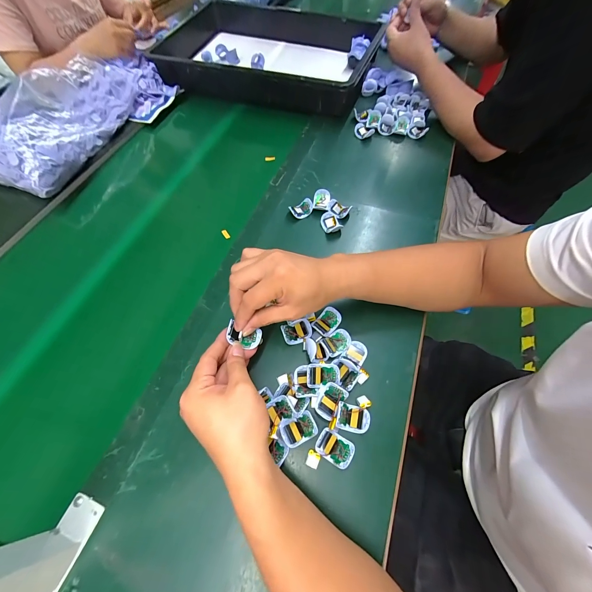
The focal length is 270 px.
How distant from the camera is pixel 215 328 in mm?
397

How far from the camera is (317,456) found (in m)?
0.314

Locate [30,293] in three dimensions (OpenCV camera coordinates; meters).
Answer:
(-0.582, -0.006, 0.586)

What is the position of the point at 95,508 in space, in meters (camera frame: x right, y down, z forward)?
(-0.222, 0.235, 0.296)

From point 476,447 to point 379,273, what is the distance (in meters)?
0.287

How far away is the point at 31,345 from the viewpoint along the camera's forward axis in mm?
608

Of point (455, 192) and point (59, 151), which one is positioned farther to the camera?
point (455, 192)

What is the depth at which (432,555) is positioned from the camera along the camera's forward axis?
374 mm

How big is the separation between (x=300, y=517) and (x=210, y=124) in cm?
93.1

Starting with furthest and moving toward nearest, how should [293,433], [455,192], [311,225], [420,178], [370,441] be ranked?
[455,192], [420,178], [311,225], [370,441], [293,433]

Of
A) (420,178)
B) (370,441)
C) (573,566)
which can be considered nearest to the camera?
(573,566)

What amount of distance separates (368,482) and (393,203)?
1.497ft

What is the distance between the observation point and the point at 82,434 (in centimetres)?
69.2

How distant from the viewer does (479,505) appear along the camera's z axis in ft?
1.116

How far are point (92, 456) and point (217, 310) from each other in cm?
63.3

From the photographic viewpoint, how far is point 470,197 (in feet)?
2.401

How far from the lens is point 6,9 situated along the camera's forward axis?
651mm

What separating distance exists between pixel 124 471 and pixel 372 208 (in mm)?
540

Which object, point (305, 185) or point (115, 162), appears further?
point (115, 162)

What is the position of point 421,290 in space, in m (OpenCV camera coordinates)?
(0.166, -0.007, 0.354)

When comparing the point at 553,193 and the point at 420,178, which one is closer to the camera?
the point at 420,178

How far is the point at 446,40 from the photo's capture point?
713mm

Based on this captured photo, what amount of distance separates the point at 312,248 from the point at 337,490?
1.162 feet
